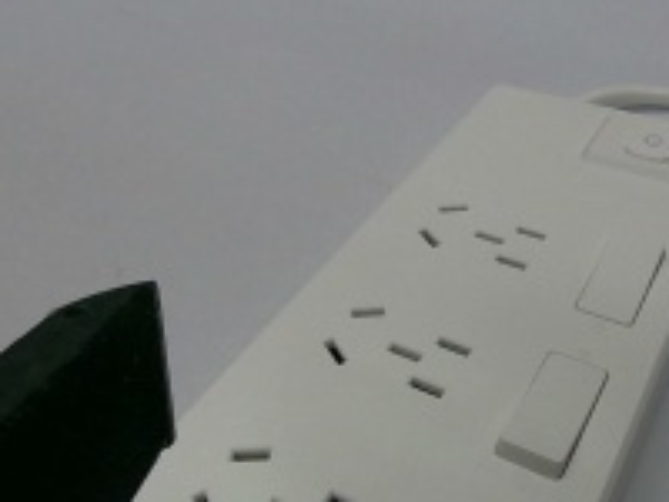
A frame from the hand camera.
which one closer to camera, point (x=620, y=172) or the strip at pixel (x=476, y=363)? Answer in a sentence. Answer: In the depth comparison of point (x=620, y=172) and the strip at pixel (x=476, y=363), the closer one is the strip at pixel (x=476, y=363).
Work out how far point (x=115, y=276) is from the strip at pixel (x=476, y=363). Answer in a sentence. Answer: In the real scene, point (x=115, y=276) and the strip at pixel (x=476, y=363) are separated by 4.9 in, point to point.
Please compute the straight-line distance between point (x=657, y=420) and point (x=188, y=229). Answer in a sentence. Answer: The straight-line distance between point (x=657, y=420) and point (x=188, y=229) is 6.1 in.
